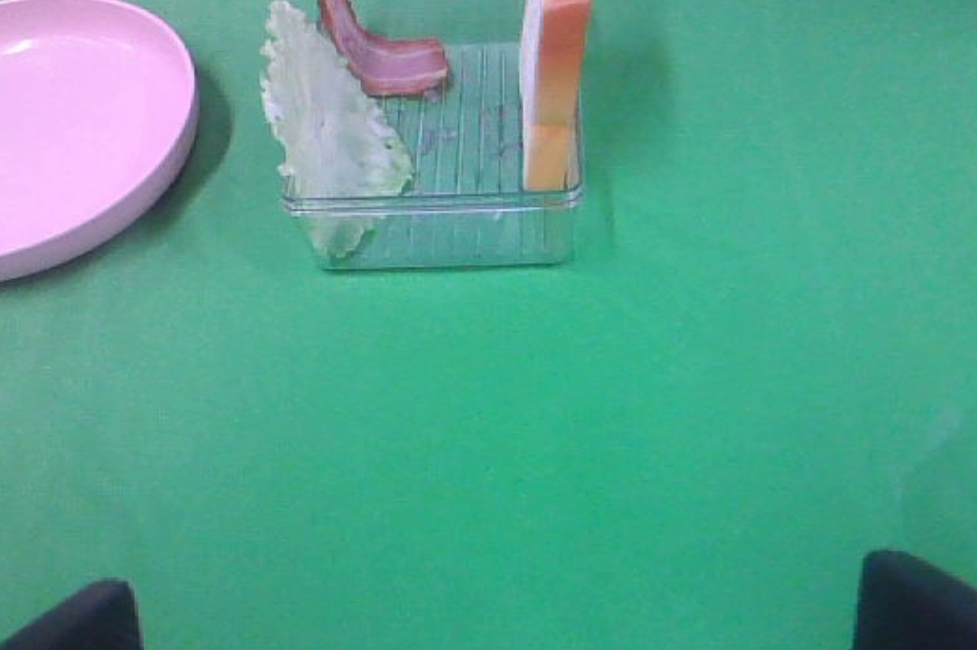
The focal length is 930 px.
Which side of the bacon strip at pixel (391, 66), left or right, should a spoon go if it must sit between the bacon strip at pixel (391, 66) and the bread slice at pixel (540, 131) in the picture?
Options: right | left
right
In a sideways sweep starting at the far left edge of the camera view, does the gripper line up with the lettuce at pixel (344, 152) after or before its current spot?
Options: after | before
before
A cursor meant for the bread slice at pixel (540, 131) was placed on the bacon strip at pixel (391, 66) by mistake. Which direction, as seen in this photo, corrects it: right or left?
Options: right | left
right
Do you disagree or agree: the gripper isn't to the left of the lettuce at pixel (344, 152) in the wrist camera image.
Options: agree | disagree
agree
